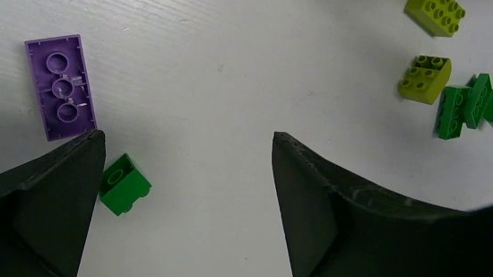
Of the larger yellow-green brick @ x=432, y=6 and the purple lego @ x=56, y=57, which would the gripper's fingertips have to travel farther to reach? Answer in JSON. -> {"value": "larger yellow-green brick"}
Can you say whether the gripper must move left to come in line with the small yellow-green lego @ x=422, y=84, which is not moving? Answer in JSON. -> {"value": false}
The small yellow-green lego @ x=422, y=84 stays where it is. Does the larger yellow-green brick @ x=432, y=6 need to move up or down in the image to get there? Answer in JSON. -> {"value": "down"}
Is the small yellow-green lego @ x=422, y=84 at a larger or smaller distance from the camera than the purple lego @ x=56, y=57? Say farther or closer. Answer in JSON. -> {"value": "farther"}
